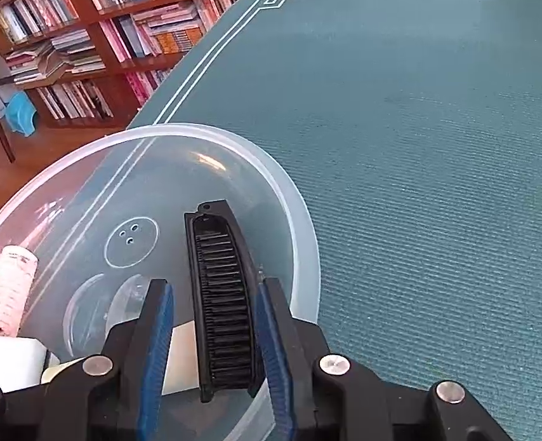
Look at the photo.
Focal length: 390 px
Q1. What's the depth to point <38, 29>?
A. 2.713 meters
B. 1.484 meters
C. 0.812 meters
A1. B

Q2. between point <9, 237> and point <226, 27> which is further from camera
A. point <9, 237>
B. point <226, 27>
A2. B

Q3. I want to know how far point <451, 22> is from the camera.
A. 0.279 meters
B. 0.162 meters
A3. A

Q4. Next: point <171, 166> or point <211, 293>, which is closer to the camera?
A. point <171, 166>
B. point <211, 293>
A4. B

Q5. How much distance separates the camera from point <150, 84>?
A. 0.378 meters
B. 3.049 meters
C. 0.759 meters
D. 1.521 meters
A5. D

